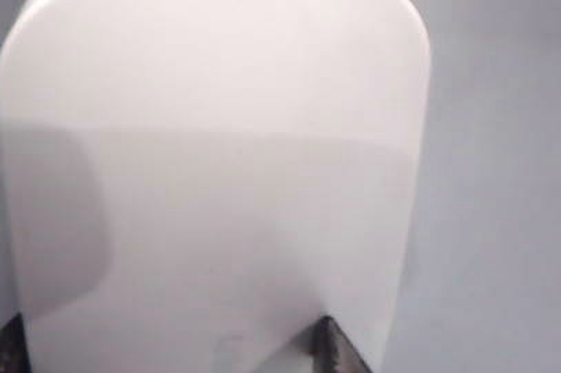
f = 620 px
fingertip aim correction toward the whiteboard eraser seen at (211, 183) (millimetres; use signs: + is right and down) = 5, -22
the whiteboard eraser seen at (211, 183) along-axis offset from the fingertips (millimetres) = 11
